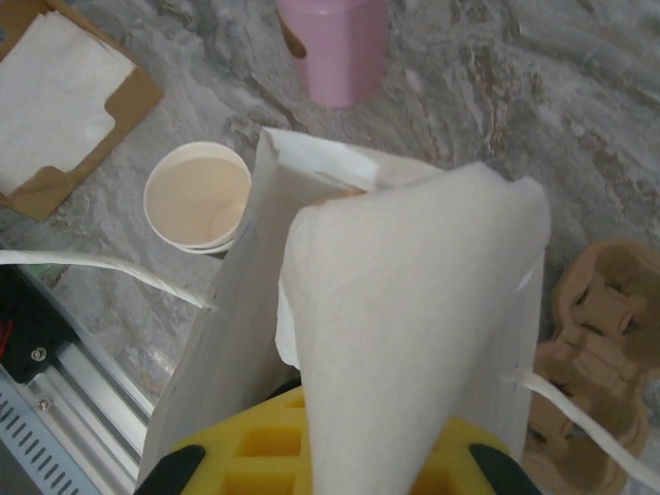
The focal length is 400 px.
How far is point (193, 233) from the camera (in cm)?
38.0
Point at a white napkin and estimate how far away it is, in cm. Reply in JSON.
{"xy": [399, 278], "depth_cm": 6.2}
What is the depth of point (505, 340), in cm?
14.4
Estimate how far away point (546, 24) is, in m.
0.470
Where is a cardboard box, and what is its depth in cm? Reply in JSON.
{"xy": [37, 198], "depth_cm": 43.2}
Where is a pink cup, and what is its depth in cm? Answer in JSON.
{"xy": [335, 38], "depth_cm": 36.2}
